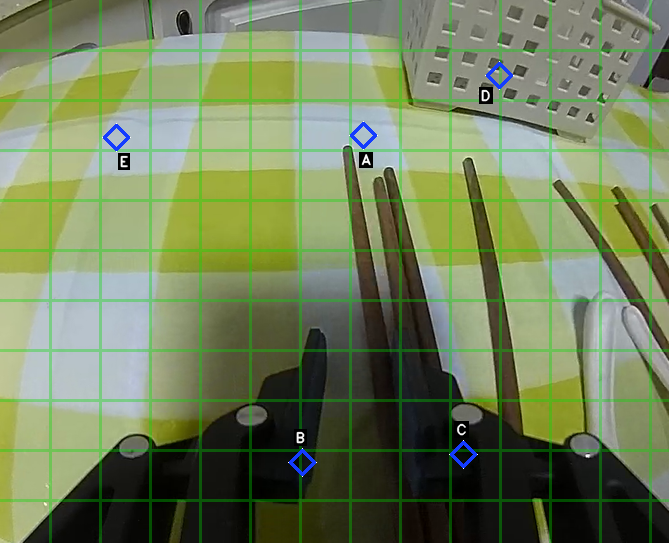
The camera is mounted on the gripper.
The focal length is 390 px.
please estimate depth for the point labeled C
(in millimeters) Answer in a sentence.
From the viewpoint of this photo, the point labeled C is 72 millimetres away.

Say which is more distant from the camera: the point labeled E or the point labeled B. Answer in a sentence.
Checking the point labeled E against the point labeled B, the farther from the camera turns out to be the point labeled E.

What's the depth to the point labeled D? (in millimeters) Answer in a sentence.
In camera coordinates, the point labeled D has a depth of 197 millimetres.

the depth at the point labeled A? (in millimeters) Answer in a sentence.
The point labeled A is at a depth of 202 millimetres.

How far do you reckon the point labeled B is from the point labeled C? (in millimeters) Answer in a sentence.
The Euclidean distance from the point labeled B to the point labeled C measures 33 millimetres.

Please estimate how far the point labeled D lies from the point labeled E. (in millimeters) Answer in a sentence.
The Euclidean distance from the point labeled D to the point labeled E measures 227 millimetres.

